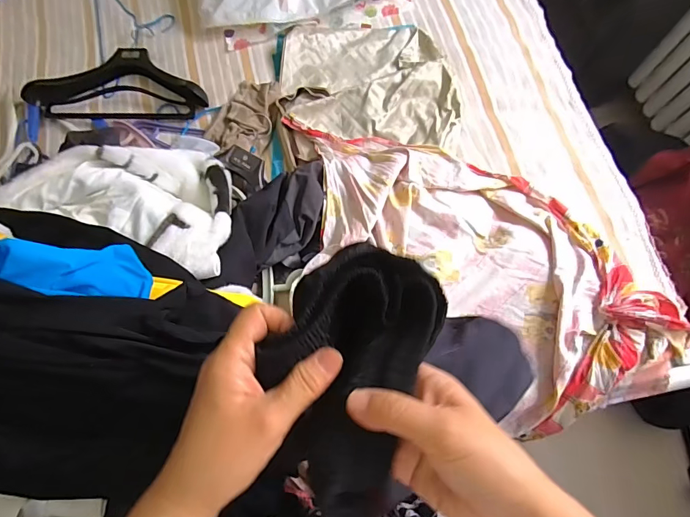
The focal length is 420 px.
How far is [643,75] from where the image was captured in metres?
1.422

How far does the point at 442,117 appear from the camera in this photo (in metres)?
0.917

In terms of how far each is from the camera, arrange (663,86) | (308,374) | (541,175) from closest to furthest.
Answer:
(308,374) < (541,175) < (663,86)

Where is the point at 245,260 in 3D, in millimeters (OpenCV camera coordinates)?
(-175, 3, 727)

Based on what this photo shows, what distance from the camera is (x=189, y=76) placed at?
3.380 ft

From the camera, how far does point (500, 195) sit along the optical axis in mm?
874

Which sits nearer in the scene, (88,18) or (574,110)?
(574,110)

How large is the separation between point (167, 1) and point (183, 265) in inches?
34.29

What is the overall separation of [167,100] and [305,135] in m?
0.366

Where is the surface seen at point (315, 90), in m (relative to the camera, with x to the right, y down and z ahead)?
(-0.070, -0.388, 0.965)

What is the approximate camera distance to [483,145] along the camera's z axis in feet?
3.026

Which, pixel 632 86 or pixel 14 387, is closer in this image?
pixel 14 387

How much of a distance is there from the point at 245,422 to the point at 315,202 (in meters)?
0.599

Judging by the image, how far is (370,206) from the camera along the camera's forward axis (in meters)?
0.789

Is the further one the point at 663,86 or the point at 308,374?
the point at 663,86

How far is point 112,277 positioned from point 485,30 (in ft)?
3.256

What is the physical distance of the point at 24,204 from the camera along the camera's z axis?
0.665 metres

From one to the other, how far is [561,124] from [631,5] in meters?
0.712

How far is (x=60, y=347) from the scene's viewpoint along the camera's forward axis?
0.490m

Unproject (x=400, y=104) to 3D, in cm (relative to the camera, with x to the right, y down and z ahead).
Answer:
(12.2, -34.3, 93.7)

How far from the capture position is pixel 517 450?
0.233 m

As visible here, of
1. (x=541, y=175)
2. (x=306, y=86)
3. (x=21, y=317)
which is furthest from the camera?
(x=306, y=86)

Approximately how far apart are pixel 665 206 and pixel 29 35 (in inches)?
67.61
